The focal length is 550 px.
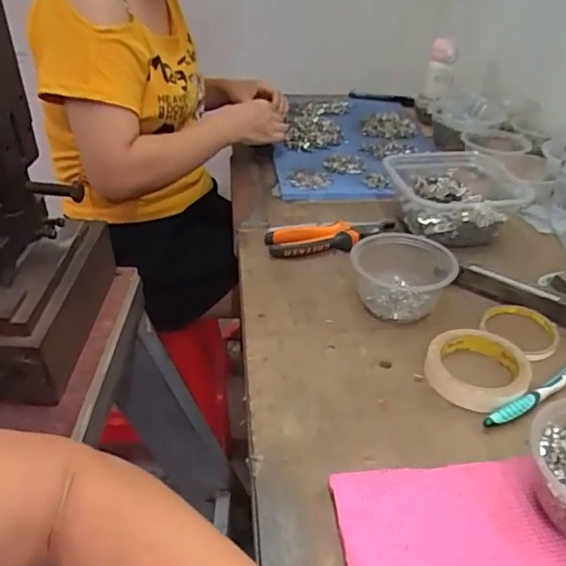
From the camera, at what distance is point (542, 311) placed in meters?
0.60

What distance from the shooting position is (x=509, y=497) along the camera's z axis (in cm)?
40.3

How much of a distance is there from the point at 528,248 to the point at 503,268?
0.253ft

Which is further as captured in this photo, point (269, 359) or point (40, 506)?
point (269, 359)

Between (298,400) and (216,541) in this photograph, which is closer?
(216,541)

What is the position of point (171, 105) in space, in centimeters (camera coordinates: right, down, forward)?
(-17.6, -28.1, 89.5)

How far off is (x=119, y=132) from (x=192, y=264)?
0.22 m

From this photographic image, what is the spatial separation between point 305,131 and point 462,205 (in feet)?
1.34

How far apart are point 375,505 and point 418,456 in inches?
3.24

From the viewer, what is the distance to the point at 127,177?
0.82 m

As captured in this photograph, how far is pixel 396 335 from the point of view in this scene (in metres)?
0.58

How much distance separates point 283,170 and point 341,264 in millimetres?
256

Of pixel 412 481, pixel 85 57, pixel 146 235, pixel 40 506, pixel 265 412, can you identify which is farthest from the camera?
pixel 146 235

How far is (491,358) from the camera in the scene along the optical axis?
55.1 centimetres

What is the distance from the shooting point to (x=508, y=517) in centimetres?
39.1

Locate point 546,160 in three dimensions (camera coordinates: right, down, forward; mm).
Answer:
(423, -196, 862)

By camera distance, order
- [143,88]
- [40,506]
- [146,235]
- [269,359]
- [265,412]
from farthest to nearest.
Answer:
[146,235]
[143,88]
[269,359]
[265,412]
[40,506]

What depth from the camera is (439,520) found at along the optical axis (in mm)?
388

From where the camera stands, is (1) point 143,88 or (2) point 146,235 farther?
(2) point 146,235

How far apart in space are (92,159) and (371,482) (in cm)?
63.7

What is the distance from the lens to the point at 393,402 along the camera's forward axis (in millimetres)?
502

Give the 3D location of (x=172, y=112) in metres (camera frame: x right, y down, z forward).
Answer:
(-0.175, -0.273, 0.902)

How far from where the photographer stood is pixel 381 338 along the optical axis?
0.58m
